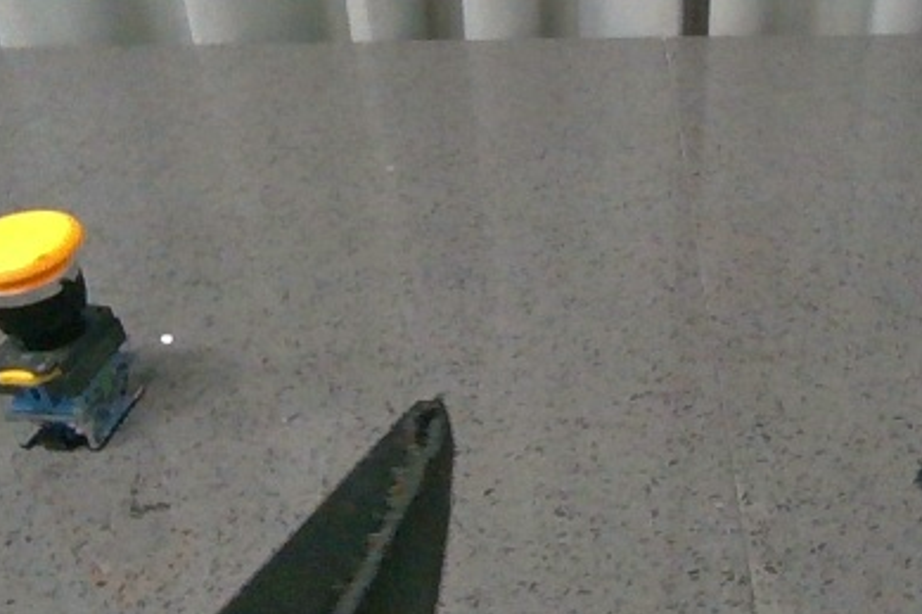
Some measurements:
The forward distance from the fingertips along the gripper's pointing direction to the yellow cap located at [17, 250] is 169 mm.
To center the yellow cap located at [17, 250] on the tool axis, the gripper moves 184 mm to the left and 86 mm down.
